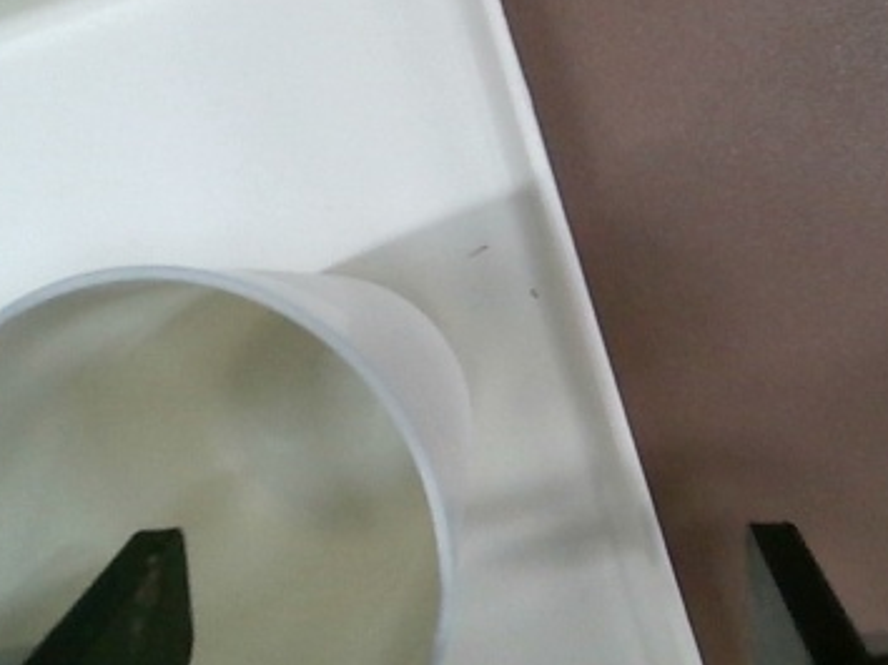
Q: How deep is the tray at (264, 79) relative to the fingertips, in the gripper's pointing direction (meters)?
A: 0.05 meters
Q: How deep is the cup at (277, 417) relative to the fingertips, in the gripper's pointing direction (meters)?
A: 0.04 meters
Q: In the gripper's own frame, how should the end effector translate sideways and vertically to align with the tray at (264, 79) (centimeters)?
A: 4 centimeters left / 8 centimeters up
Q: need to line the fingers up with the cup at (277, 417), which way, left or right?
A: left
